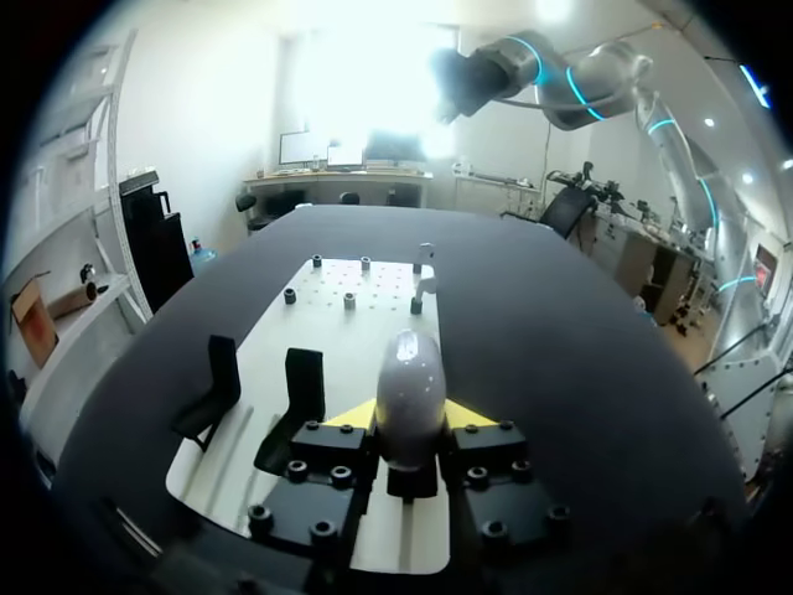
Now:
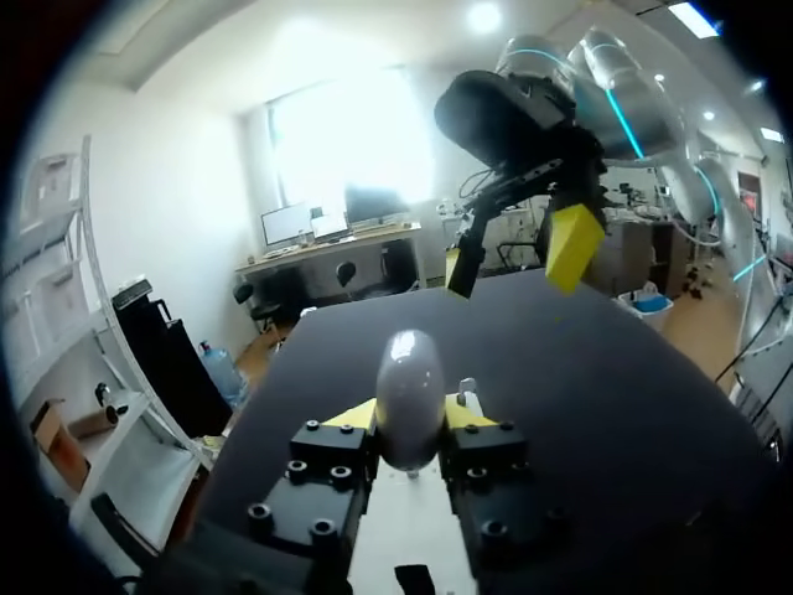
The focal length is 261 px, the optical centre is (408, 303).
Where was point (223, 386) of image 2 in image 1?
hidden
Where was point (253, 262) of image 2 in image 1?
[262, 176]
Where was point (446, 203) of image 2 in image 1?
[463, 163]
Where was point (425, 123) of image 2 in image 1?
hidden
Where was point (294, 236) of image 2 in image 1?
[308, 160]
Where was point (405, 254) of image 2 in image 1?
[411, 200]
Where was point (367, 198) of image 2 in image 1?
[388, 142]
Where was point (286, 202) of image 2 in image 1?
[308, 127]
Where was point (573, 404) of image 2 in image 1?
[525, 302]
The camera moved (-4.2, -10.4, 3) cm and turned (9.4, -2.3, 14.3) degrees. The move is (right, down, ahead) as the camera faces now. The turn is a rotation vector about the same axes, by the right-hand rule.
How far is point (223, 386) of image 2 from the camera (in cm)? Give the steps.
Same point in image 1: hidden, so can't triangulate
Depth ≈ 130.3 cm
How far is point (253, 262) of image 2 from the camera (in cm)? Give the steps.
Same point in image 1: (262, 176)
Lens distortion: too large to triangulate
Depth ≈ 213.0 cm
